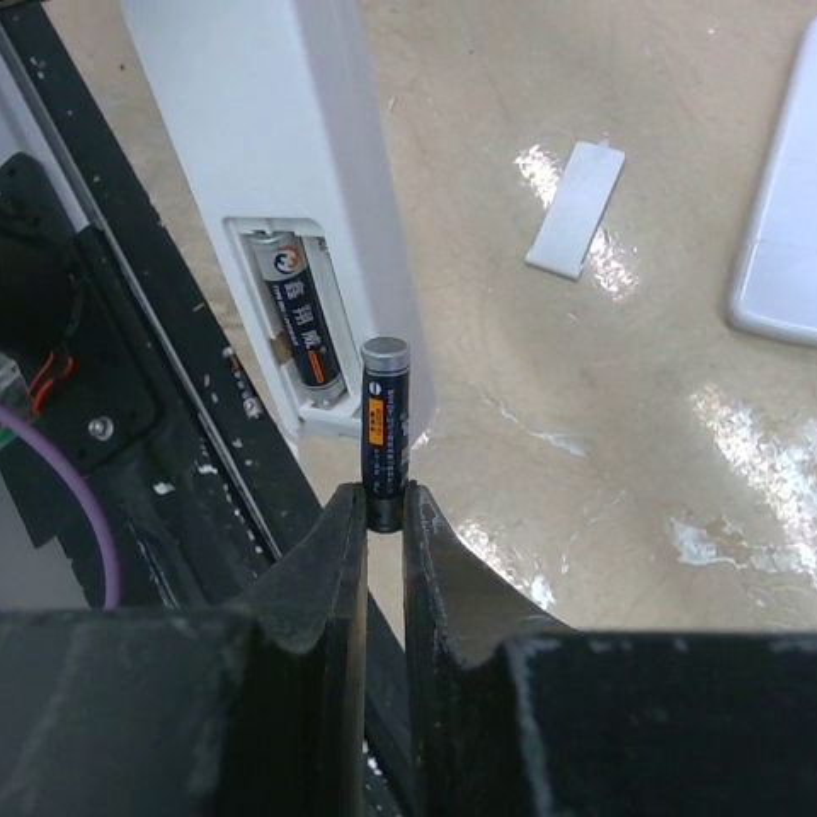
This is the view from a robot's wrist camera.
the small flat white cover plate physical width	24 millimetres
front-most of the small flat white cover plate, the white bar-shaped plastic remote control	the white bar-shaped plastic remote control
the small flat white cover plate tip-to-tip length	62 millimetres
